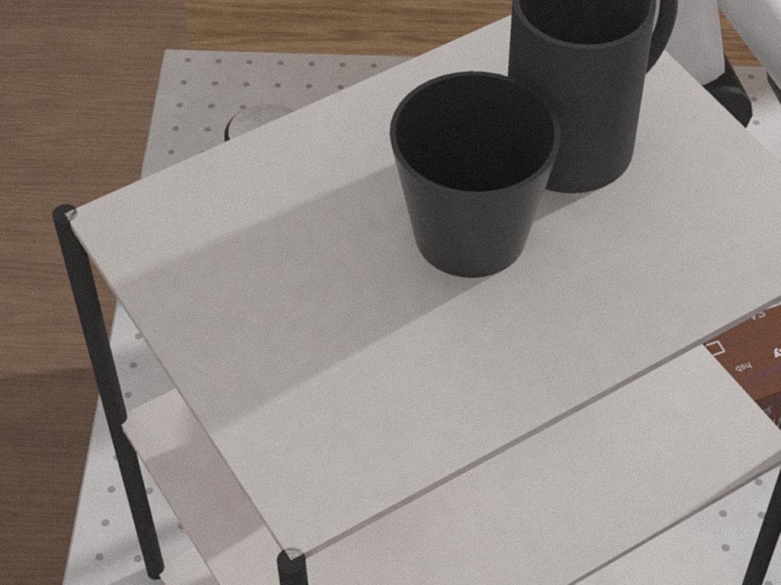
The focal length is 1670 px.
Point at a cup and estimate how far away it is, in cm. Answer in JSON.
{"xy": [474, 155], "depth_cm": 88.6}
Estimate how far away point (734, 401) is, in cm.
106.4
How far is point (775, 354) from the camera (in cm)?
125.9
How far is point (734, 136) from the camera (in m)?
0.932
